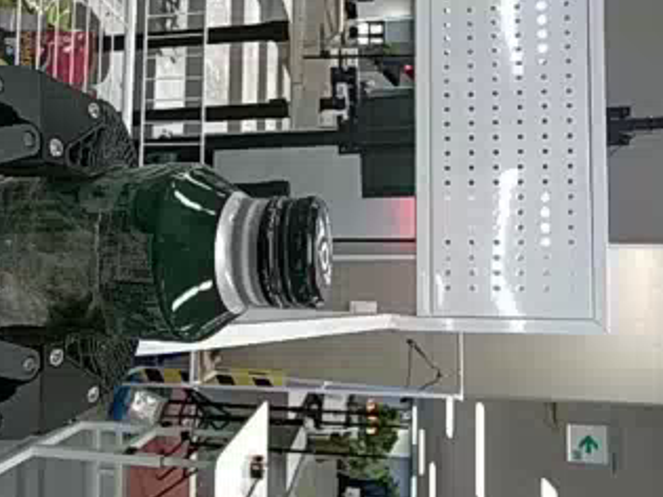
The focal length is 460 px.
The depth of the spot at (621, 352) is 200 cm.
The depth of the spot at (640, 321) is 201 cm.
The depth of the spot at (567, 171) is 48 cm.
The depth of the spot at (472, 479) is 277 cm.
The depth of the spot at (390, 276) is 210 cm.
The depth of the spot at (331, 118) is 831 cm.
